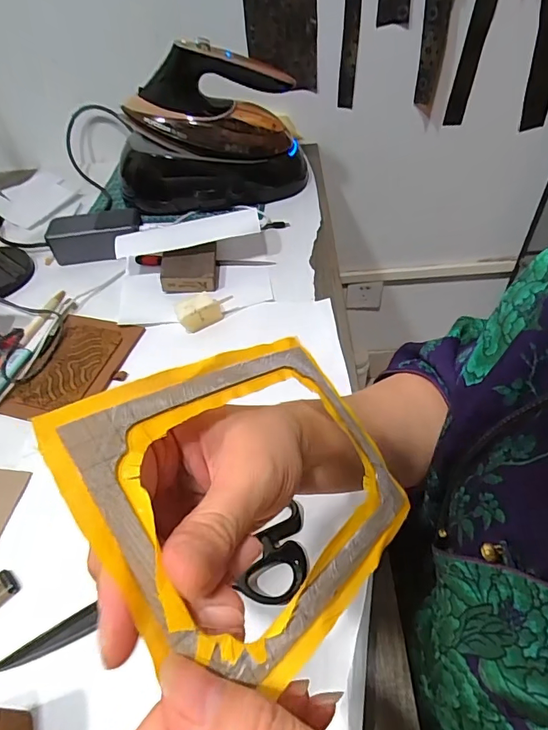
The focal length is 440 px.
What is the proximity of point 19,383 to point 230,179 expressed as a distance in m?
0.448

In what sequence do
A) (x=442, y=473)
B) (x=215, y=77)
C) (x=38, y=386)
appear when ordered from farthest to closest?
(x=215, y=77) > (x=38, y=386) > (x=442, y=473)

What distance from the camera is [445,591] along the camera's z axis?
0.254 m

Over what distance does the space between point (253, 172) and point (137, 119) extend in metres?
0.189

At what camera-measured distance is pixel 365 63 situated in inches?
31.66

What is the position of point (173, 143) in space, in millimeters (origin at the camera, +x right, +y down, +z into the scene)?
(-155, -342, 677)

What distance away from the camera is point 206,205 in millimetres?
717

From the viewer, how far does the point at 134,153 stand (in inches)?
27.16

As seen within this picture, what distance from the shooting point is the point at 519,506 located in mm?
219

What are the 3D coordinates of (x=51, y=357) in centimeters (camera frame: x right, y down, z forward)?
(-26.4, -0.9, 51.7)

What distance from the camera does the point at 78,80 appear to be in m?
0.752

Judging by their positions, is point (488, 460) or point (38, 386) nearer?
point (488, 460)

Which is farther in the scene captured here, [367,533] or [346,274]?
[346,274]

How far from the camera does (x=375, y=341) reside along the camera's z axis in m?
1.303

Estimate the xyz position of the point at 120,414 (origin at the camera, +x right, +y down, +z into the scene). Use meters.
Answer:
(-0.053, 0.017, 0.149)

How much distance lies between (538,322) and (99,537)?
0.766ft

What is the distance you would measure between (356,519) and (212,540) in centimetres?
7.5

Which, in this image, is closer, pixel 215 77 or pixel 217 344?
pixel 217 344

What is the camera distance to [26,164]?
89.4 centimetres

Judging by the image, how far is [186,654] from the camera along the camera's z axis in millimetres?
123

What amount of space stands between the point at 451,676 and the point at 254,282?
0.473m

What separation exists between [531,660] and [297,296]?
0.445 meters

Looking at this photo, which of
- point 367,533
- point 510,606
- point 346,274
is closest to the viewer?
point 367,533
